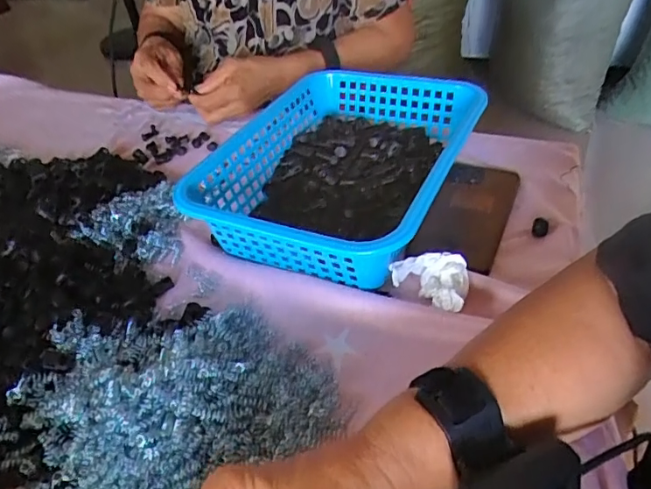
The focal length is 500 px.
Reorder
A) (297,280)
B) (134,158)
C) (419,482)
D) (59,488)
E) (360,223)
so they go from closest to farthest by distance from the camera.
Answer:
1. (419,482)
2. (59,488)
3. (297,280)
4. (360,223)
5. (134,158)

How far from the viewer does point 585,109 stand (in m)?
1.523

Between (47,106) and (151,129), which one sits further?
(47,106)

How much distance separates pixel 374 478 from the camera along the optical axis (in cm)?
24.8

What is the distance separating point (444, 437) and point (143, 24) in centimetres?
97.0

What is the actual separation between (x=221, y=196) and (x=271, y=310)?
13.7cm

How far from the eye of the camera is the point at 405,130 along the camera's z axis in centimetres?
58.9

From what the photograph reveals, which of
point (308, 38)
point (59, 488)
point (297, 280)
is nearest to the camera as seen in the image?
point (59, 488)

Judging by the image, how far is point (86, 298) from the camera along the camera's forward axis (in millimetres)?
426

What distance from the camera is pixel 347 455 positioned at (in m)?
0.254

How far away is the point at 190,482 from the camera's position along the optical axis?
310mm

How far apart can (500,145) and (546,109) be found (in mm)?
1085

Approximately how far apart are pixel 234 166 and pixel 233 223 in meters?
0.111

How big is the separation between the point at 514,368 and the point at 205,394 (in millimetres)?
202

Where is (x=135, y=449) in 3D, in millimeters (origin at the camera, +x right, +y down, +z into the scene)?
(-121, 130, 318)

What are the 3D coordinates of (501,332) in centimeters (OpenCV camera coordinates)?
(11.2, 5.6, 31.8)

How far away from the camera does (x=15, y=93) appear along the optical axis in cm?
89.5

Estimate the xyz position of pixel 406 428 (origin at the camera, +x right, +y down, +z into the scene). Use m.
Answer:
(0.043, 0.098, 0.268)

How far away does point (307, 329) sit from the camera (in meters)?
0.410

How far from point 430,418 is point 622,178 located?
1.497 m

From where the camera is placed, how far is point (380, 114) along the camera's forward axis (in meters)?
0.621

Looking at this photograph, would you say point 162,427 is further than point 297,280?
No

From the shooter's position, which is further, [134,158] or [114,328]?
[134,158]
